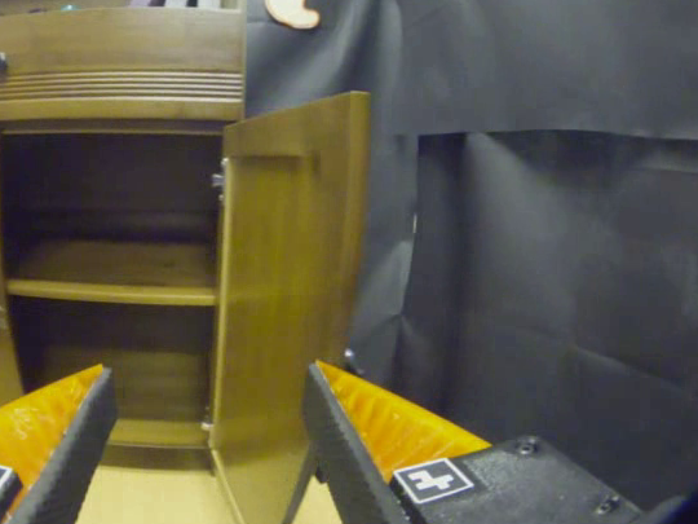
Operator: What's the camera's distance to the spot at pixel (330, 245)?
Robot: 8.2 in
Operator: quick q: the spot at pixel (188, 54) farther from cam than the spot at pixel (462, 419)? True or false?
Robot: false
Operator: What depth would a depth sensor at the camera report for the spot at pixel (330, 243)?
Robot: 8.2 in
